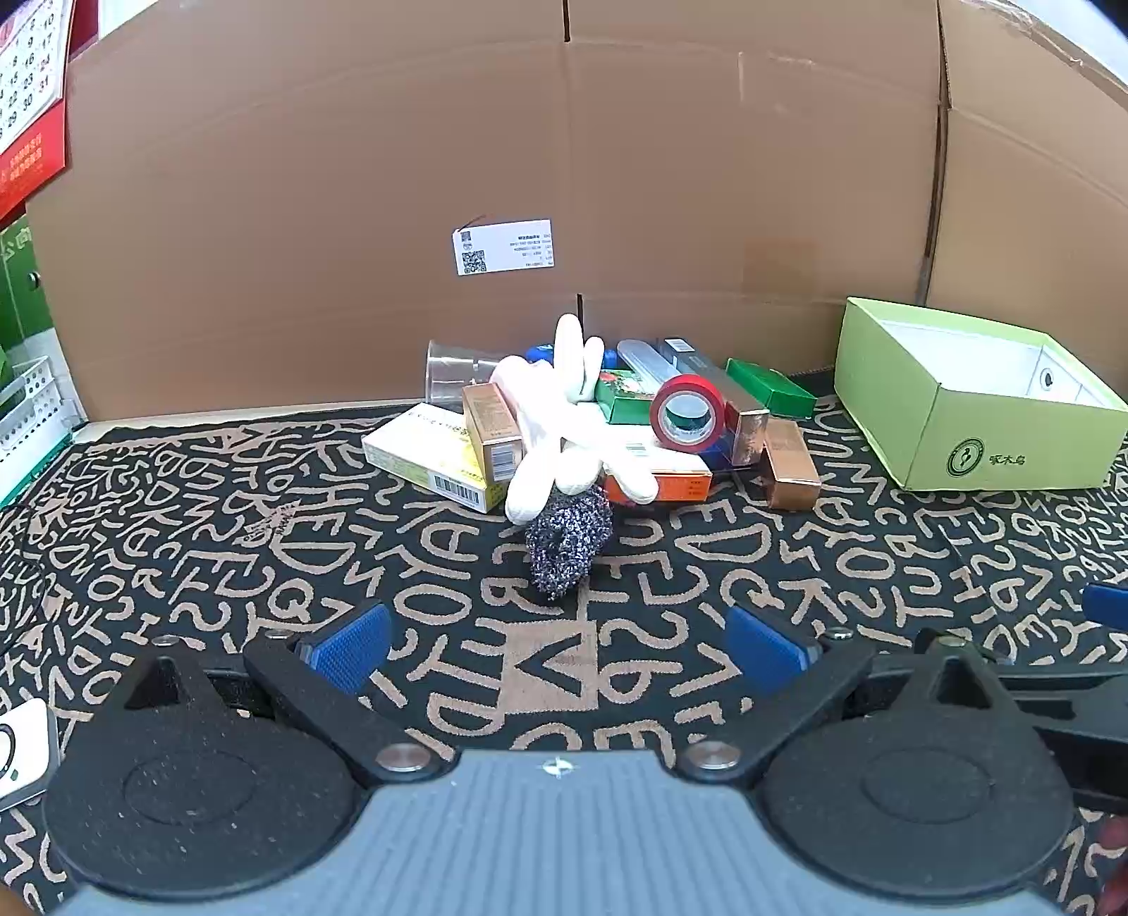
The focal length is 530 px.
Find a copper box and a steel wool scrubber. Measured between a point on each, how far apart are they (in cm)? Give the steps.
Copper box: at (790, 462), depth ≈ 32.5 cm
Steel wool scrubber: at (568, 540), depth ≈ 25.9 cm
Offset in the image plane ≈ 15.5 cm
Depth offset = 32.5 − 25.9 = 6.6 cm
Distance = √(offset in the image plane² + depth offset²) = √(15.5² + 6.6²) = 16.8 cm
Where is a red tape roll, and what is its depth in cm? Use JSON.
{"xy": [688, 413], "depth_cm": 32.5}
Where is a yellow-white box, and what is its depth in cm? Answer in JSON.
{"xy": [438, 459], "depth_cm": 35.3}
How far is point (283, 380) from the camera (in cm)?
46.9
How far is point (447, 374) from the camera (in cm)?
41.7
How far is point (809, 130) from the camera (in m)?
0.327
